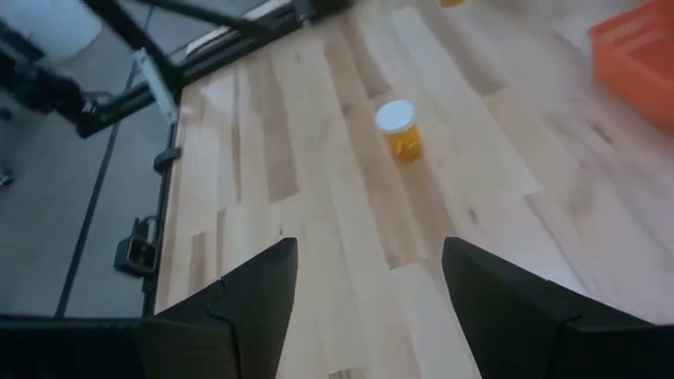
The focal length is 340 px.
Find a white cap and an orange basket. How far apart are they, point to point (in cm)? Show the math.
White cap: at (394, 119), depth ~ 38.2 cm
Orange basket: at (633, 41), depth ~ 37.0 cm
Offset in the image plane ~ 27.2 cm
Depth offset = 38.2 - 37.0 = 1.2 cm
Distance = sqrt(offset in the image plane**2 + depth offset**2) = sqrt(27.2**2 + 1.2**2) = 27.2 cm
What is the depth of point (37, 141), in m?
3.018
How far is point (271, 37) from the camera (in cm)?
69.7
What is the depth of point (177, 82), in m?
0.736
